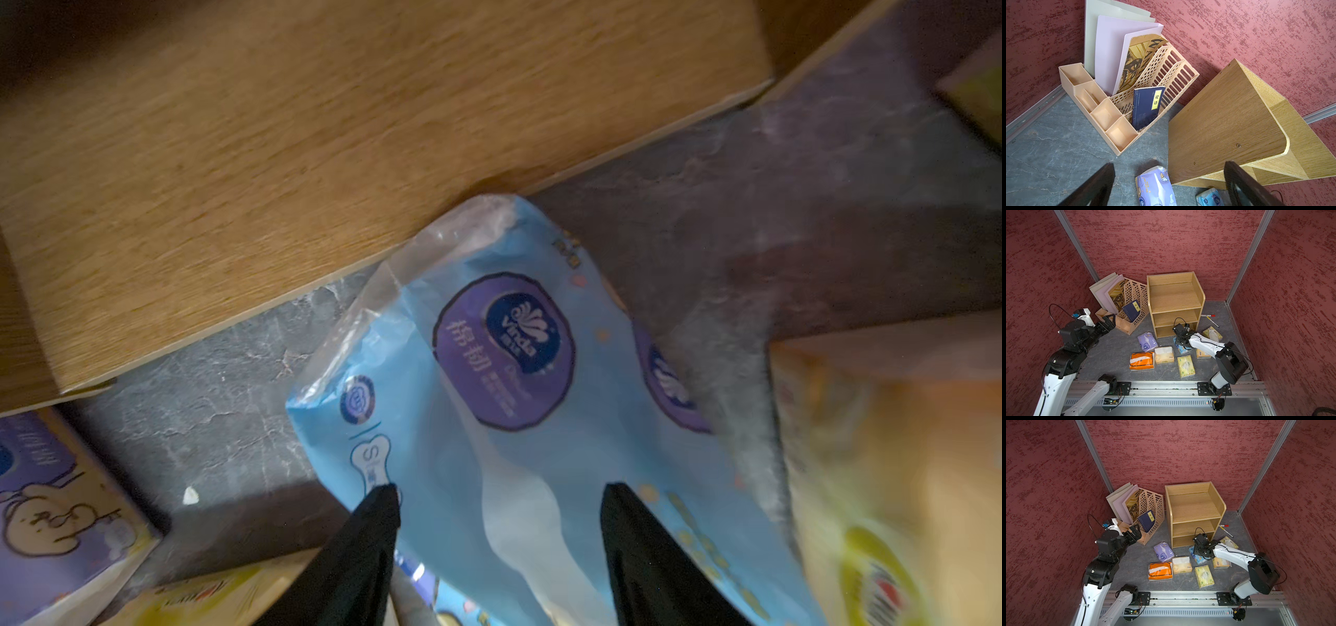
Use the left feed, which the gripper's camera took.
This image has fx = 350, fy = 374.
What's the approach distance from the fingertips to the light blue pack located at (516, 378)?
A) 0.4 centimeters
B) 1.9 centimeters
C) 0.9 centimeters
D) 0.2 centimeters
B
